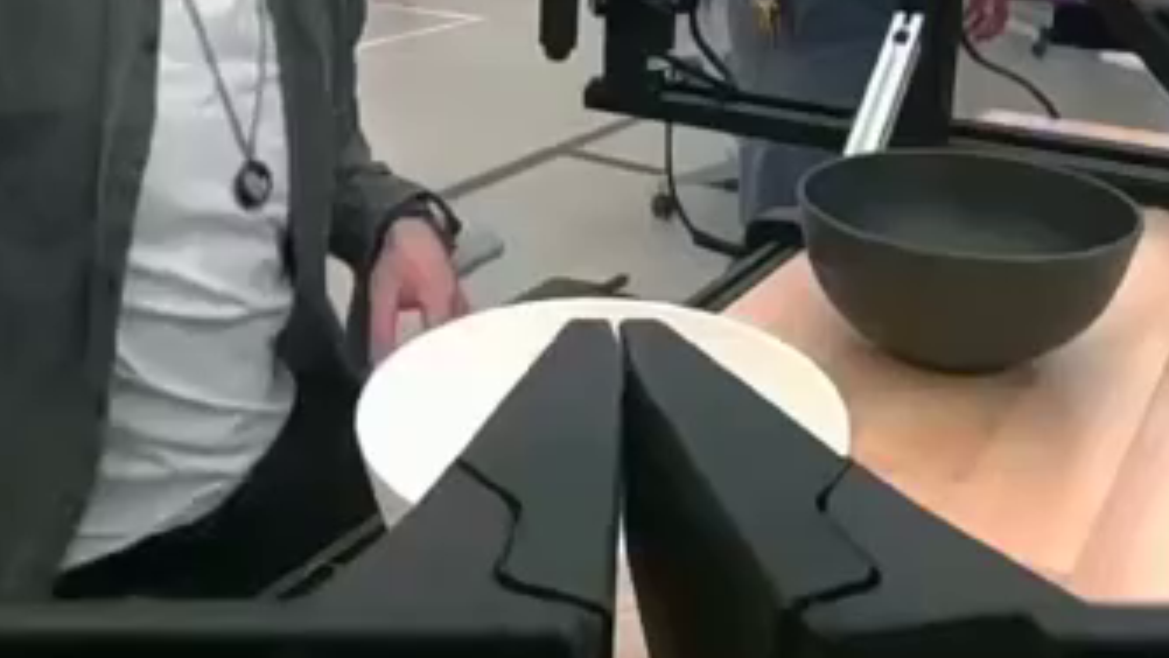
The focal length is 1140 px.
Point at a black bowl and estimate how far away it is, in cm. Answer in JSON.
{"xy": [943, 281], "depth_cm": 47.1}
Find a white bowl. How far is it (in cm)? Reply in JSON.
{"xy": [439, 386], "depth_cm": 38.9}
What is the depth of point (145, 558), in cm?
64.7
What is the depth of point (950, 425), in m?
0.468
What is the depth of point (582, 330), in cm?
10.3
